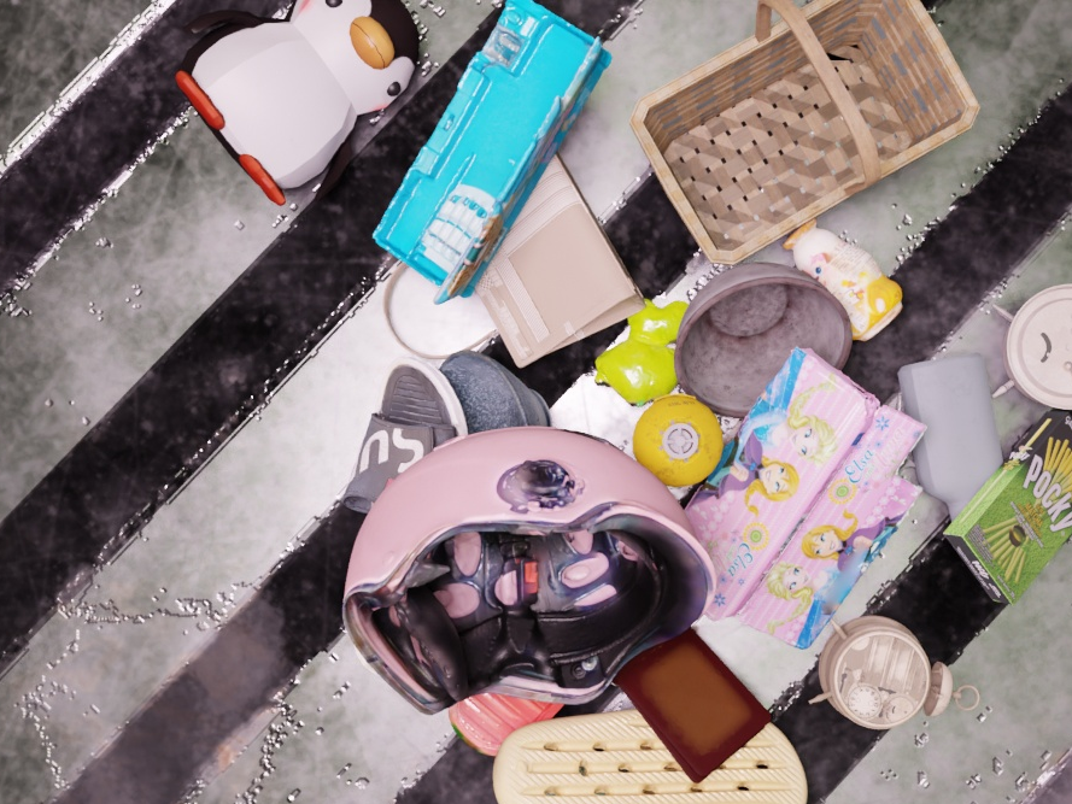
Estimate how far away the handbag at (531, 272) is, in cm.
91.9
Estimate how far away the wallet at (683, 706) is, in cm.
90.9
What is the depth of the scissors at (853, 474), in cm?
95.3
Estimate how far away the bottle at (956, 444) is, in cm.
93.8
